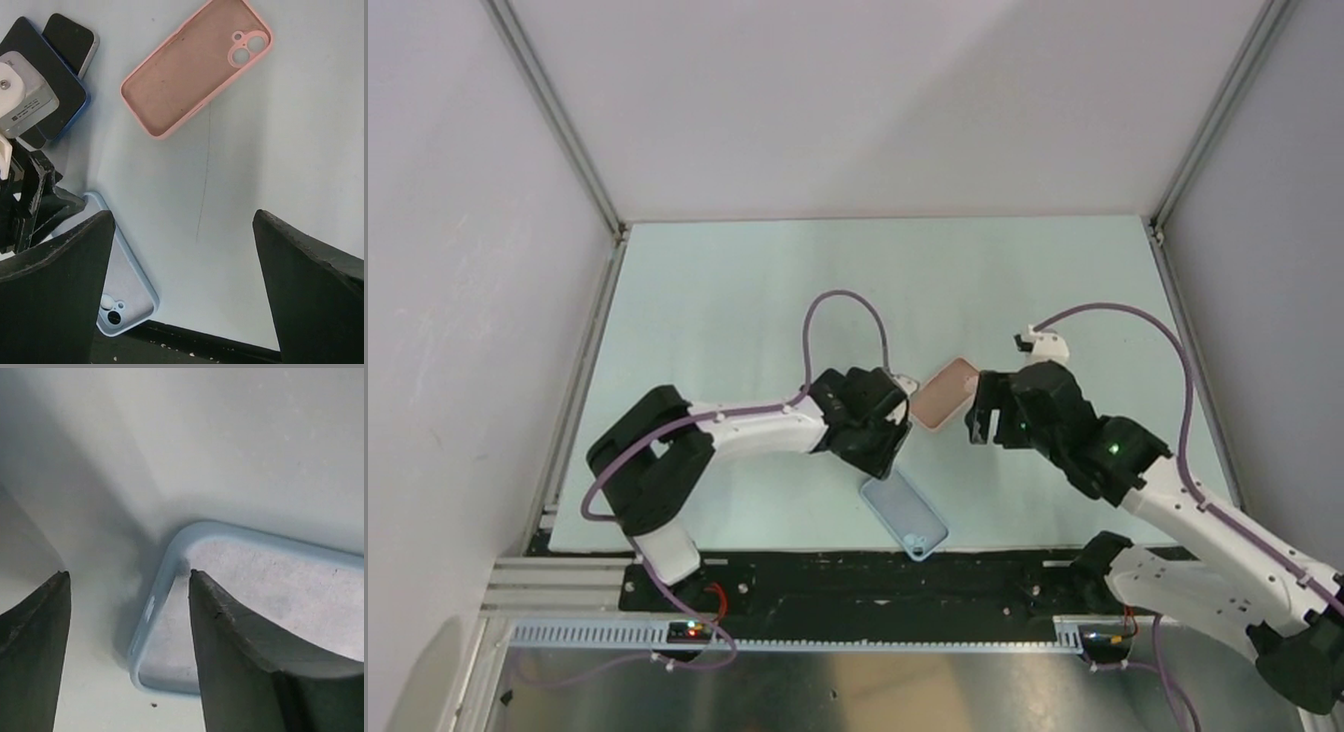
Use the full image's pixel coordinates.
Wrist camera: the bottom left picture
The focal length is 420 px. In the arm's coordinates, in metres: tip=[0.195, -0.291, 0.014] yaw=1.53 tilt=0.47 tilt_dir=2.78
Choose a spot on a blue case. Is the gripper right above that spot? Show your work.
Blue case: at (303, 602)
Where the gripper would land: (126, 572)
Gap right in the image ~ 0.075 m
Gap up in the image ~ -0.023 m
Image right, in the arm's axes = (cos(yaw), sin(yaw)) = (cos(1.53), sin(1.53)) = (0.041, 0.999)
Image up, in the arm's axes = (-sin(yaw), cos(yaw)) = (-0.999, 0.041)
Move = gap right * image right + gap up * image up = 0.075 * (0.041, 0.999) + (-0.023) * (-0.999, 0.041) = (0.026, 0.074) m
Target = tip + move = (0.195, -0.291) + (0.026, 0.074) = (0.221, -0.217) m
Length of the move = sqrt(0.026**2 + 0.074**2) = 0.078 m
Lined up (within 0.02 m)? 0.078 >= 0.02, so no
